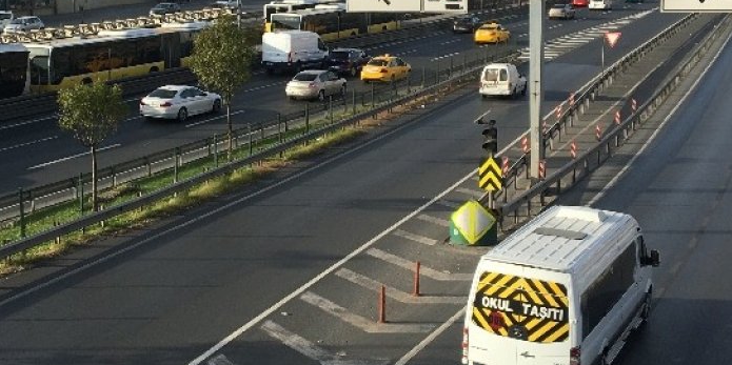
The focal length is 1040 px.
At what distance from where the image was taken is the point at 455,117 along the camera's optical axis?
4047 centimetres

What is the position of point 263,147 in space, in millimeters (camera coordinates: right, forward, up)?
(-3201, 32363, 1086)

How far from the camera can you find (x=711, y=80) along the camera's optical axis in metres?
53.4

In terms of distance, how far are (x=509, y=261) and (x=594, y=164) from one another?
1804cm

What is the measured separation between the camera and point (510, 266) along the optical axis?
1405 cm

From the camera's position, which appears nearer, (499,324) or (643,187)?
(499,324)

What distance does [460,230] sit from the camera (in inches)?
871

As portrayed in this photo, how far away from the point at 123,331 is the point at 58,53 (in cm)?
2962

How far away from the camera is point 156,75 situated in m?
47.9

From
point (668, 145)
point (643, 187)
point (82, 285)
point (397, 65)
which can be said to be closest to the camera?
point (82, 285)

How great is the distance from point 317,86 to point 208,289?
2644 cm

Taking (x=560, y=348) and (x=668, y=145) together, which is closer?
(x=560, y=348)

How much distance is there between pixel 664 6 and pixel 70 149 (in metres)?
18.9

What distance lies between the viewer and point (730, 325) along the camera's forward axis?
58.6ft

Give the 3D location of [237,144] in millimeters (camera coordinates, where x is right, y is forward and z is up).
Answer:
(-4138, 33226, 1218)

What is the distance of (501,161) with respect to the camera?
2474 cm

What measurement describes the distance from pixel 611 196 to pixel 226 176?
400 inches

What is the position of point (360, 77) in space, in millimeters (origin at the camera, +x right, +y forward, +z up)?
(-284, 53209, 5398)

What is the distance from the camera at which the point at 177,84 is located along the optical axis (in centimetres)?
4757

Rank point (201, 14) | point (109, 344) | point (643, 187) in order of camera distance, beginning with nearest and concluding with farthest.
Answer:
point (109, 344) → point (643, 187) → point (201, 14)

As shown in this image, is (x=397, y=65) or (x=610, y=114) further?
(x=397, y=65)

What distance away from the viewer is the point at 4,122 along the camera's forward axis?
39.0 meters

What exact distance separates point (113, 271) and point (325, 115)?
67.9ft
